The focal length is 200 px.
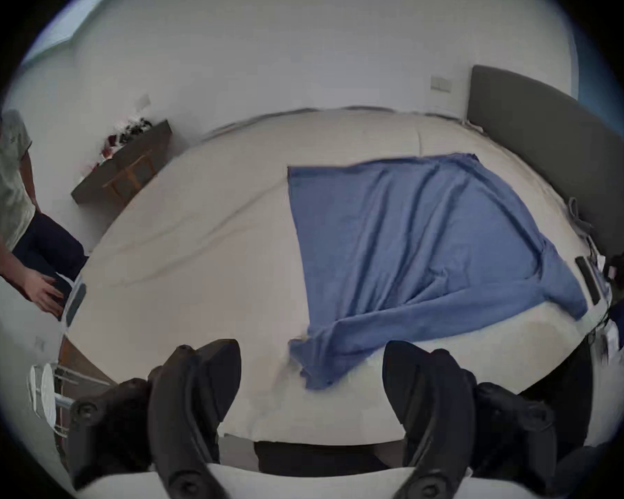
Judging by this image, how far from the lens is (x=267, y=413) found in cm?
17.6

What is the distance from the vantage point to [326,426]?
16.1 cm

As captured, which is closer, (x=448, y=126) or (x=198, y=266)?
(x=198, y=266)

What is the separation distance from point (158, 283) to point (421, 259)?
0.499 metres

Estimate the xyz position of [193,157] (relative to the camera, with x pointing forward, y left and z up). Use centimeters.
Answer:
(86.4, 63.7, 49.8)

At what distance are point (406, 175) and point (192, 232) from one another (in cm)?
55.5

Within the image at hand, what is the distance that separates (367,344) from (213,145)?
1161 mm

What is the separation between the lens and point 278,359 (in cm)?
22.0

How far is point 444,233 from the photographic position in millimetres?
319

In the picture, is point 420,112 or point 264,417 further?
point 420,112

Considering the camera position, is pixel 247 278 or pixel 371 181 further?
pixel 371 181

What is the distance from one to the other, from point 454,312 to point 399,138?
2.315 feet

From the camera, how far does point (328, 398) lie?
183 millimetres

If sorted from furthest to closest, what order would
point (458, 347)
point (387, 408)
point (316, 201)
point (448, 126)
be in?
point (448, 126)
point (316, 201)
point (458, 347)
point (387, 408)

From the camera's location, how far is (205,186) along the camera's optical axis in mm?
567

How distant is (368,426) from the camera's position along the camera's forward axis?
0.155 meters

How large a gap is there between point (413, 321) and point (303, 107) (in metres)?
1.378

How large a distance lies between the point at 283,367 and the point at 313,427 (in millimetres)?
84

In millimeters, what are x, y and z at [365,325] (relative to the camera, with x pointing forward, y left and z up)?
(218, -64, -91)

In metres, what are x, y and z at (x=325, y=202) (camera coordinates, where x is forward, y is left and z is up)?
(0.412, -0.029, 0.101)

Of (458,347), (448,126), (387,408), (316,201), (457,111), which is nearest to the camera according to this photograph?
(387,408)

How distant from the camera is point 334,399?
0.598 ft

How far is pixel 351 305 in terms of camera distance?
9.95 inches
